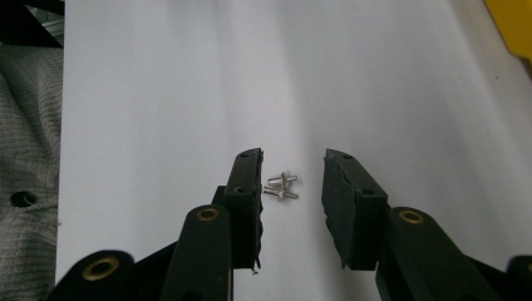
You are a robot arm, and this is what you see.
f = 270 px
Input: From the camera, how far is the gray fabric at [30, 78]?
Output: ~29.9 centimetres
